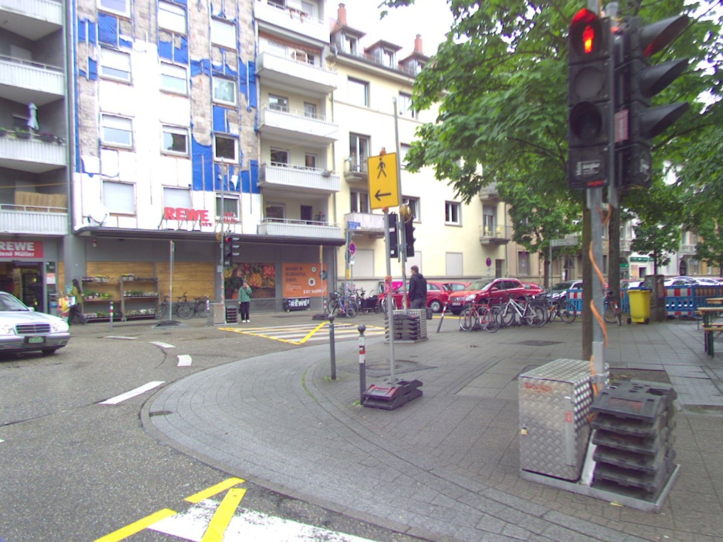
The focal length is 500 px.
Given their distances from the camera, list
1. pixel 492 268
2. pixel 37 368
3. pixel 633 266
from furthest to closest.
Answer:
pixel 633 266
pixel 492 268
pixel 37 368

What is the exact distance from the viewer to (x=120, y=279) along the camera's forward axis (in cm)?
2159

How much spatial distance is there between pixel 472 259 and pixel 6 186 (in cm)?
2671

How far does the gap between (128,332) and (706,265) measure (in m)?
68.8

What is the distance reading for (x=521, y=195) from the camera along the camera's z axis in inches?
594

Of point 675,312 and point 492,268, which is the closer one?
point 675,312

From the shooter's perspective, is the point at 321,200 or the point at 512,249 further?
the point at 512,249

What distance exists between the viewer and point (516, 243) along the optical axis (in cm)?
3339

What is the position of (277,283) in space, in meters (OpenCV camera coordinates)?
(-4.27, 0.66, 26.13)

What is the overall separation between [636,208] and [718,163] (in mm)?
3115

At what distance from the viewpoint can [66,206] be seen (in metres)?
21.0

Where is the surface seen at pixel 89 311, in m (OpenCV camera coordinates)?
(-11.09, 1.63, 20.95)

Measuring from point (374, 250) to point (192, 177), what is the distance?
36.6 feet

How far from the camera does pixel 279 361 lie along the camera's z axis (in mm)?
10082

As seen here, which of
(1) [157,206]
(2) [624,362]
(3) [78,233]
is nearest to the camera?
(2) [624,362]

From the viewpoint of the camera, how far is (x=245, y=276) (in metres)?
25.1

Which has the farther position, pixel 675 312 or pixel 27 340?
pixel 675 312

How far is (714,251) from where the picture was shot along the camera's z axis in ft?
178

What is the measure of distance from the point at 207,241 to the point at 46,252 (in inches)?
248

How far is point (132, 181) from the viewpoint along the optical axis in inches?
876

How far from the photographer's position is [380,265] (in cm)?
3045

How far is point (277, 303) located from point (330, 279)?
11.4 ft

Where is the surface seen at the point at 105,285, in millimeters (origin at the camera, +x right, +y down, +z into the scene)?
(-10625, 620, 21376)
